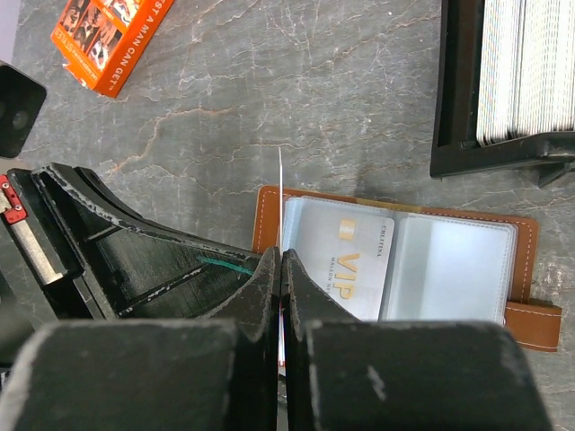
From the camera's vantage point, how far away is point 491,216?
19.2 centimetres

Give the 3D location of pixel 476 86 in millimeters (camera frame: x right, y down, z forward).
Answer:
(89, -61, 162)

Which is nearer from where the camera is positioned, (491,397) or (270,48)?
(491,397)

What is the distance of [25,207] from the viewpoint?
14.6 cm

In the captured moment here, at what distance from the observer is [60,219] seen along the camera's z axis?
0.515ft

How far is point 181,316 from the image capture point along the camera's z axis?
0.593 feet

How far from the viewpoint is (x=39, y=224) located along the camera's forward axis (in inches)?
5.78

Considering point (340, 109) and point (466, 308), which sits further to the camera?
point (340, 109)

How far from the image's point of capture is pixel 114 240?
0.568 ft

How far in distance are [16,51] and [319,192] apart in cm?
44.4

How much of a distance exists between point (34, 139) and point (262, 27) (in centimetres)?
30.9

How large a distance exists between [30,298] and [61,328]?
143 millimetres

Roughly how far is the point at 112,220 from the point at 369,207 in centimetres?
13.9

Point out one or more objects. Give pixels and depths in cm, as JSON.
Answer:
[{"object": "card holder", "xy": [395, 269], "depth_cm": 20.0}, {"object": "white VIP card", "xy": [346, 256], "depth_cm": 20.7}]

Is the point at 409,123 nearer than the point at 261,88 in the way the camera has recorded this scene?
Yes

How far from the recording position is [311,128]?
0.809 feet

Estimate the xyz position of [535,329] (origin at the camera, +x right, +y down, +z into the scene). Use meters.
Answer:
(0.122, 0.055, 0.170)

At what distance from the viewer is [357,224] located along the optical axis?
207 mm
